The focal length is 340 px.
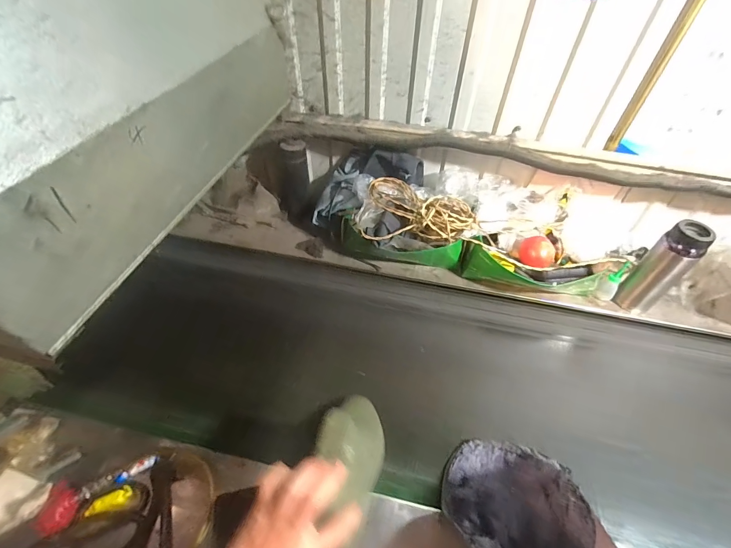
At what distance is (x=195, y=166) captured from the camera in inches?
17.02

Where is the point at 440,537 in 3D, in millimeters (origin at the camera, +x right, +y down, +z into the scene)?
(113, 395, 514)

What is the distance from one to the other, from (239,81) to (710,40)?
79.9 centimetres

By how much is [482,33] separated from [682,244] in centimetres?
58.2

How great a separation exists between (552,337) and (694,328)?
31.5 cm

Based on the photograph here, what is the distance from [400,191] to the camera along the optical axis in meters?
0.839

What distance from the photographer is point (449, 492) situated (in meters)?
0.559

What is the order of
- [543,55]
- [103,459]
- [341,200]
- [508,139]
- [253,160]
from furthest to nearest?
[253,160], [341,200], [508,139], [543,55], [103,459]

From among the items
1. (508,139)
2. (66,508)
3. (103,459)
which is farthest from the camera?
(508,139)

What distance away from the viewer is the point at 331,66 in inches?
29.55

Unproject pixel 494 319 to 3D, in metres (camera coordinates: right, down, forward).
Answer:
(0.336, 0.117, 0.893)

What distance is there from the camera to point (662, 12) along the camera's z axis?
583mm

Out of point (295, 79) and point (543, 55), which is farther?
point (295, 79)

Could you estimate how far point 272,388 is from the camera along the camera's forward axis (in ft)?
2.489

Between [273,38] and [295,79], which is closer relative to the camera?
[273,38]

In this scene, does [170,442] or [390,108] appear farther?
[390,108]

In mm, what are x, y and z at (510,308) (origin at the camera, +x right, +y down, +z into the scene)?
(376, 91, 889)

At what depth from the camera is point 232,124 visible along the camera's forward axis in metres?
0.507

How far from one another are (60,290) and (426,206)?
2.258 feet

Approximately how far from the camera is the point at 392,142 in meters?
0.815

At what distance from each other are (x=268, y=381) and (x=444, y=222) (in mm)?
535

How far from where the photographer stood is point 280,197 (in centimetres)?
104.7

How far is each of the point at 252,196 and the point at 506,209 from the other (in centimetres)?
72.3
